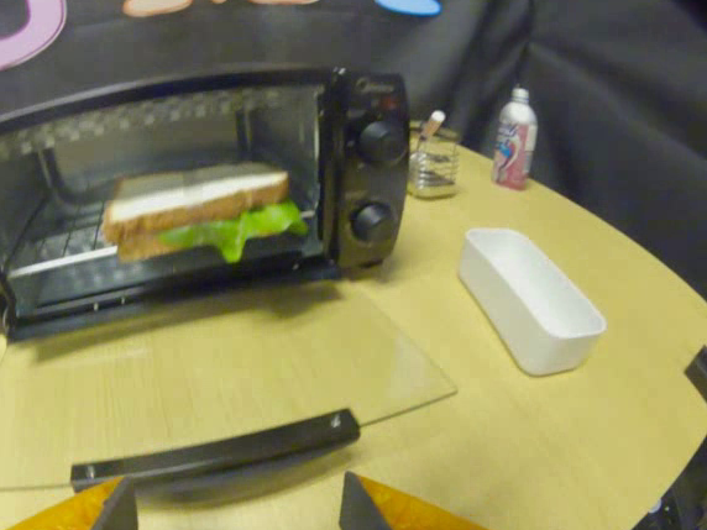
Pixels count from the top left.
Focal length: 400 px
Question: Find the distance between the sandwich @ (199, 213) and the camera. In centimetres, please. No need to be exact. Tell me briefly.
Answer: Seen from the camera, the sandwich @ (199, 213) lies at a depth of 23 cm.

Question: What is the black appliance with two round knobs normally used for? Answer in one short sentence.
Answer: It is used for toasting, baking or heating food.

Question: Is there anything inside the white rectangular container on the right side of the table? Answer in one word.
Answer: No

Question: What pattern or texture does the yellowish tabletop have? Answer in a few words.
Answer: Light wood grain

